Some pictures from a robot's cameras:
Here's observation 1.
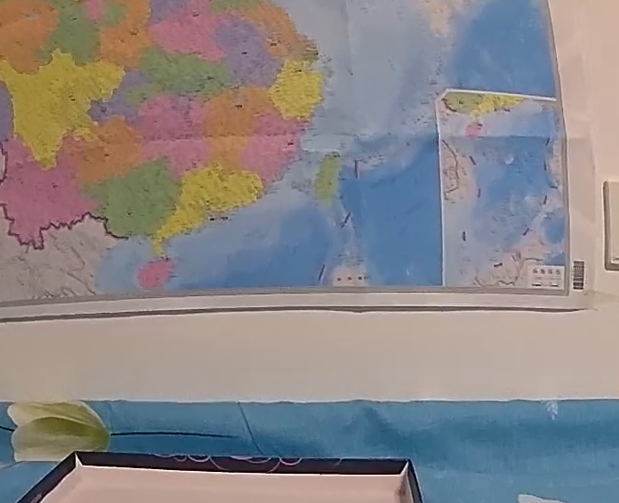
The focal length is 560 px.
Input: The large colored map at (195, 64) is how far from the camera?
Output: about 523 mm
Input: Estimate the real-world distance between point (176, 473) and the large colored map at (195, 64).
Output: about 383 mm
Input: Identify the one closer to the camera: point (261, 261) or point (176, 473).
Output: point (176, 473)
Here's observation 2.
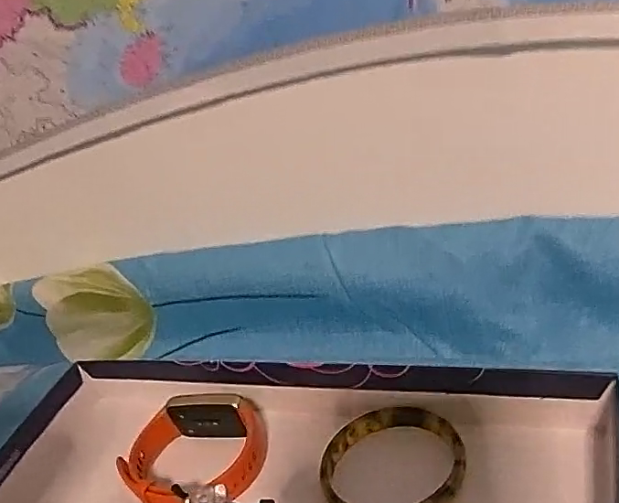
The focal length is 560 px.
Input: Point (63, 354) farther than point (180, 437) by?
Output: about 164 mm
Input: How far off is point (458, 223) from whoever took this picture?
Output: about 306 mm
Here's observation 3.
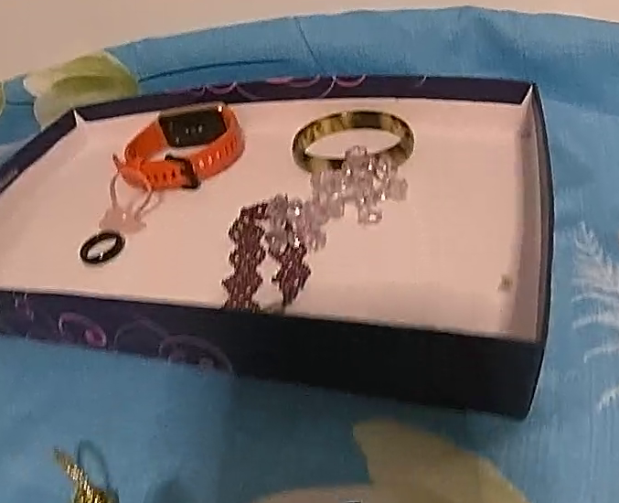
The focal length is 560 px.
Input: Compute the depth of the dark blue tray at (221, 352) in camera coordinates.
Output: about 175 mm
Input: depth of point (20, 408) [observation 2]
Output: about 336 mm
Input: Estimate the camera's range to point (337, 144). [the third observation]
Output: about 297 mm
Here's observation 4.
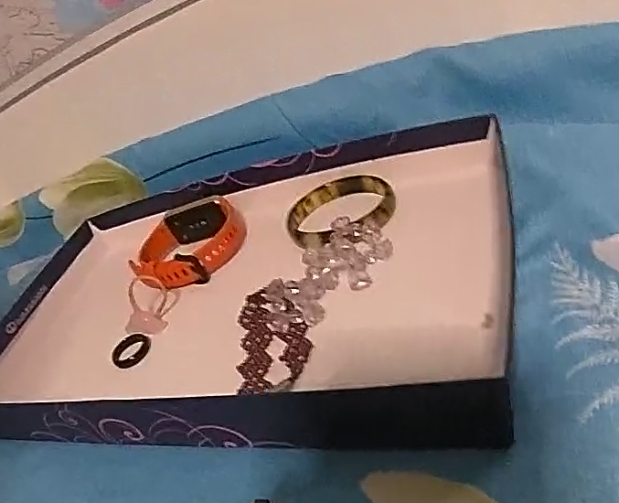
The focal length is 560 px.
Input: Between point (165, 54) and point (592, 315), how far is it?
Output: about 363 mm
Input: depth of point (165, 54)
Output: about 423 mm
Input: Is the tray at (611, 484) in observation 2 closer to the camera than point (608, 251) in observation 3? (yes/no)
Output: yes
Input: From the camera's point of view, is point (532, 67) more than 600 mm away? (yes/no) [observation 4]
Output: no
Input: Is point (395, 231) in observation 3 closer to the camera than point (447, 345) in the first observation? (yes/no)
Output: yes
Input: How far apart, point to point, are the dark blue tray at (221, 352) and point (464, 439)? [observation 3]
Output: about 80 mm
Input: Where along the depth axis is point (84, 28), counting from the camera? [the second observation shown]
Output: about 314 mm
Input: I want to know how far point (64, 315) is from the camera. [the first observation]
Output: about 545 mm
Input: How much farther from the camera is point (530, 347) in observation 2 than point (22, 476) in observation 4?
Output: 55 mm
